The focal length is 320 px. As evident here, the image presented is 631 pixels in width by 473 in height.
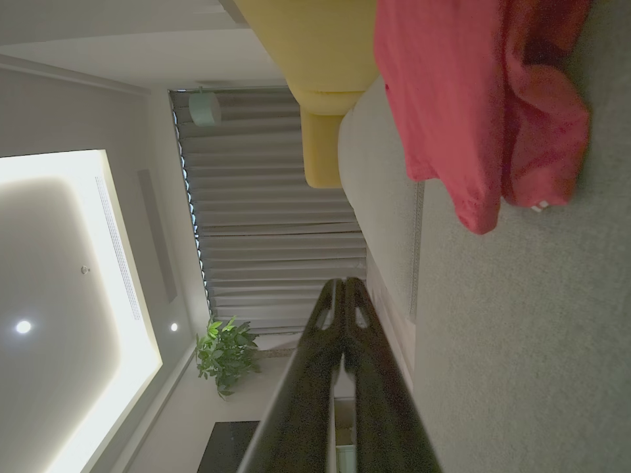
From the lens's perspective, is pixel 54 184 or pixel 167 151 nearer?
pixel 54 184

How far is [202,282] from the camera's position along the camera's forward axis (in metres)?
3.998

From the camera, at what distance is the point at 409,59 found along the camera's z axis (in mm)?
188

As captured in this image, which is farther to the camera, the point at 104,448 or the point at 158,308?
the point at 158,308

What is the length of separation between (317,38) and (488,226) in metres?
0.663

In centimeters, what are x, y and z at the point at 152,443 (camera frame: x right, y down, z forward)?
(-143.3, 181.8, 278.0)

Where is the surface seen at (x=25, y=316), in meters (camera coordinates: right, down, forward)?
(-1.932, 0.538, 2.209)

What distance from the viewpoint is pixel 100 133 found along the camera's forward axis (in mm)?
2823

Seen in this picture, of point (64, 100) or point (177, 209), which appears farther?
point (177, 209)

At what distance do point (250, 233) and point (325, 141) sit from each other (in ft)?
5.228

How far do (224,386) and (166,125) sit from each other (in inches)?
107.23

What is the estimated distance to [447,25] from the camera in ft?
0.493

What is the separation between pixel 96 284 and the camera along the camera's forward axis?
2866 mm

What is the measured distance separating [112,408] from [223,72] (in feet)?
9.576

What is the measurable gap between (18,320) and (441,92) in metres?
2.889

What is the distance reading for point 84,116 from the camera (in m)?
2.652

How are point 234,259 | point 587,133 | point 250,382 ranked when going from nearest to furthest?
point 587,133 → point 250,382 → point 234,259

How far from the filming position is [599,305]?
12.2 centimetres

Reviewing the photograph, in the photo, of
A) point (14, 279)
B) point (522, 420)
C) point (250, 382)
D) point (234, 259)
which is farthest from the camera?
point (234, 259)

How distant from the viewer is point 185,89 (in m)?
3.429

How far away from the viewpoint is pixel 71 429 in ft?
8.072

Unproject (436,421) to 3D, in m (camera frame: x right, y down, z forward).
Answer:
(0.124, 0.190, 0.309)

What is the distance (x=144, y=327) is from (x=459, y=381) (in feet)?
11.949
